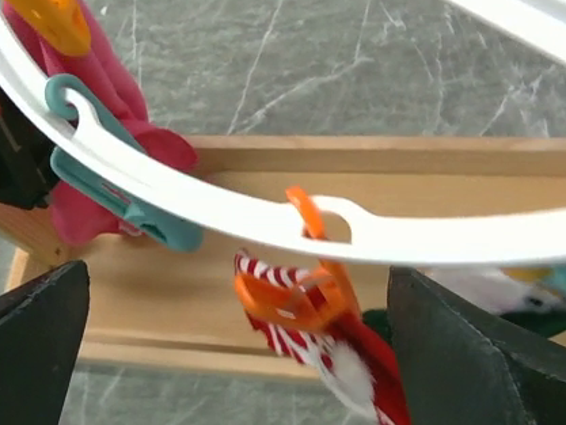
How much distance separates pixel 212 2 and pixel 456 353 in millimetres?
693

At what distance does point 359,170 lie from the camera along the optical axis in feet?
1.865

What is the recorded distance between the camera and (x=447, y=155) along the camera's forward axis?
0.532m

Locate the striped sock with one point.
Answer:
(352, 360)

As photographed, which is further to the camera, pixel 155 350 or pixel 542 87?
pixel 542 87

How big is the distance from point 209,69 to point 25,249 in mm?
308

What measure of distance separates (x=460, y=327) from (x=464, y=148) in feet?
1.486

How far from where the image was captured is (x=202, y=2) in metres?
0.709

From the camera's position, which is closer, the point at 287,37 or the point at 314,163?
the point at 314,163

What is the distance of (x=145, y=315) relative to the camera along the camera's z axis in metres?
0.537

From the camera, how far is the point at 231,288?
539 millimetres

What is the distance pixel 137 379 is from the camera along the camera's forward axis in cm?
51.8

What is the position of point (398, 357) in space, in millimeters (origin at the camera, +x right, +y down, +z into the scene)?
(29, 37, 138)

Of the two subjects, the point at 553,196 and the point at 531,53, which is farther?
the point at 531,53

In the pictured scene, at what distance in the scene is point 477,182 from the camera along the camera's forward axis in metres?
0.555

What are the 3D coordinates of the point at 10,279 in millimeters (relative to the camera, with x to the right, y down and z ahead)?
(-274, 67, 519)

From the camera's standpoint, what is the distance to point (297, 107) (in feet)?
2.045

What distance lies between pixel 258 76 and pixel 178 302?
0.289m
